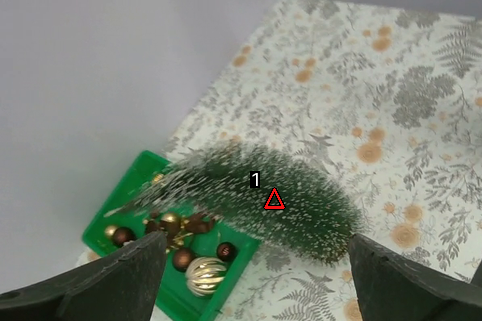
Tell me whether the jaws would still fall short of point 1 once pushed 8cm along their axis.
yep
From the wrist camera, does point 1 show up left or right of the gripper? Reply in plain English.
Relative to the gripper, point 1 is on the right.
